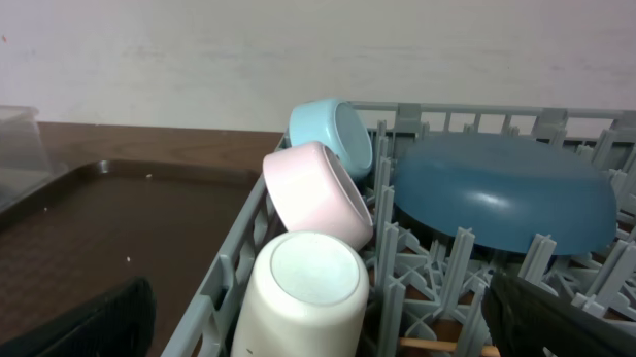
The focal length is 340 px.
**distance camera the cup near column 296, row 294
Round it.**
Approx. 15 cm

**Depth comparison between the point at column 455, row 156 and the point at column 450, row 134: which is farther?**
The point at column 450, row 134

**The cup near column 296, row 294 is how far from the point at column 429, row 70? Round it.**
Approx. 49 cm

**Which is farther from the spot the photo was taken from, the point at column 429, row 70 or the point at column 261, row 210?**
The point at column 429, row 70

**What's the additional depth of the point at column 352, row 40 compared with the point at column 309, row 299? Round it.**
Approx. 39 cm

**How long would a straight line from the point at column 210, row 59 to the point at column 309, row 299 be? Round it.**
Approx. 54 cm

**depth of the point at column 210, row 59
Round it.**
Approx. 58 cm

